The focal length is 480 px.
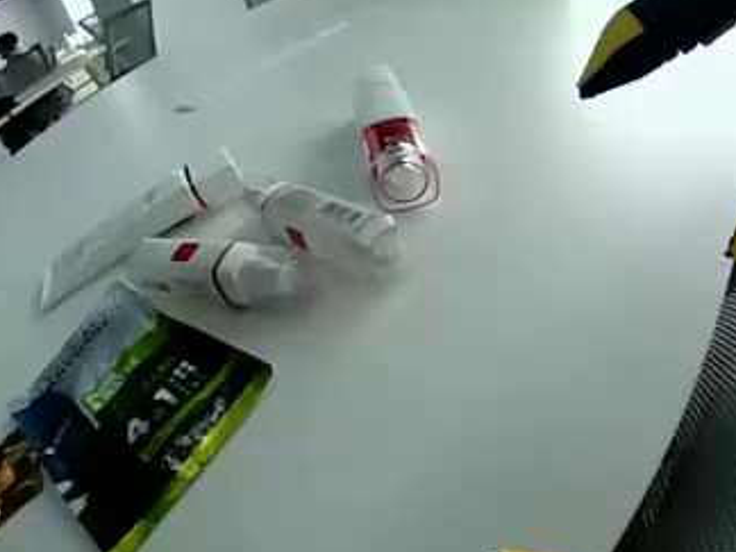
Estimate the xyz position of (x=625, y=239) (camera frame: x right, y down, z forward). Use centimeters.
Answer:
(13.6, -2.3, 22.8)

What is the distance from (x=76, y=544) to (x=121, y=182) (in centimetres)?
37.1

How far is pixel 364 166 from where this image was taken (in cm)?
32.9

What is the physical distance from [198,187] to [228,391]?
174 mm

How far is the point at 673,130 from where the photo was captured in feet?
0.974

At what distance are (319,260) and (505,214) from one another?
0.107 m

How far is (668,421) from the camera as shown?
154 mm

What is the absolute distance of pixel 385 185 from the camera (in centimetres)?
27.3

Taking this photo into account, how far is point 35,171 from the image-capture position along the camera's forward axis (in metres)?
0.627

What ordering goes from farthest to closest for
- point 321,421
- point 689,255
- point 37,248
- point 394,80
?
1. point 37,248
2. point 394,80
3. point 689,255
4. point 321,421

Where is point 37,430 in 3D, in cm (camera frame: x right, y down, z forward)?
(-19.0, 8.3, 21.8)

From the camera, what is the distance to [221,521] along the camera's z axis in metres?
0.165

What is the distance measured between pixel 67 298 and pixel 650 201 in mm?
402

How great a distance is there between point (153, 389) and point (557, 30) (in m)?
0.567

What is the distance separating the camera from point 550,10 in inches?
22.73

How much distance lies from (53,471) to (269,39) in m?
0.751

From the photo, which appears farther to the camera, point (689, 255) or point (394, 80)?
point (394, 80)

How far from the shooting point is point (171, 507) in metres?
0.173

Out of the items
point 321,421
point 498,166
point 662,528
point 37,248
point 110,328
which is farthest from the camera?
point 37,248

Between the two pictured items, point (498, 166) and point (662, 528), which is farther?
point (498, 166)

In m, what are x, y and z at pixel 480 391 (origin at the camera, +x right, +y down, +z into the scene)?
(0.046, 0.045, 0.185)

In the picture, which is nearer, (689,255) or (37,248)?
(689,255)

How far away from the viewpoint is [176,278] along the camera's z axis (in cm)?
25.2
